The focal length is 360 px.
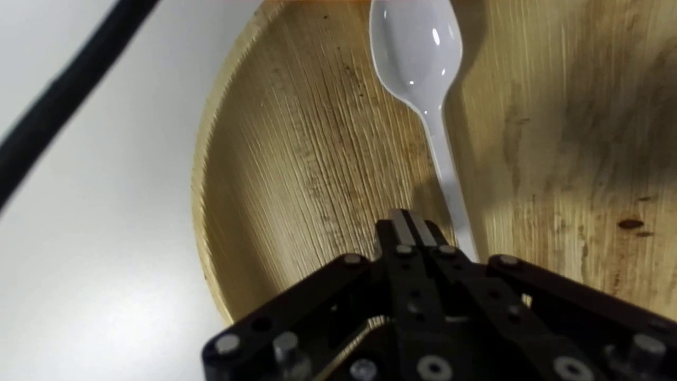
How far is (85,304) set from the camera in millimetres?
233

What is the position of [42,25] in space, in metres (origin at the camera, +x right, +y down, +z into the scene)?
(-0.165, -0.094, 0.206)

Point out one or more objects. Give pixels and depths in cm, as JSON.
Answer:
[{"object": "plate", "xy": [317, 159], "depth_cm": 18.5}]

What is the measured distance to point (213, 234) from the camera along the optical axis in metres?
0.185

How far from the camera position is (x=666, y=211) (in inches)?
6.27

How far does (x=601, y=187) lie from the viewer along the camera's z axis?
0.163 metres

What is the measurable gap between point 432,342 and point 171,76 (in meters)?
0.187

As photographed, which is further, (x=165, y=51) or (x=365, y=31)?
(x=165, y=51)

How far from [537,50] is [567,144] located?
0.044 metres

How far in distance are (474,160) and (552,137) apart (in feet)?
0.114

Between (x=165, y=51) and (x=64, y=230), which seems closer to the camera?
(x=165, y=51)

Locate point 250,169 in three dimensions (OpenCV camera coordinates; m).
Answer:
(-0.043, -0.011, 0.189)

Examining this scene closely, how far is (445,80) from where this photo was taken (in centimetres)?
16.2

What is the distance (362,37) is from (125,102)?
13.7 centimetres

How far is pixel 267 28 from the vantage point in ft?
0.511

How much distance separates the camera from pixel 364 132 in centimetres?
17.8

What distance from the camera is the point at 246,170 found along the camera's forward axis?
0.189 metres

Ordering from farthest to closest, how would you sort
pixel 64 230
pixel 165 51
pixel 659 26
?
pixel 64 230
pixel 165 51
pixel 659 26
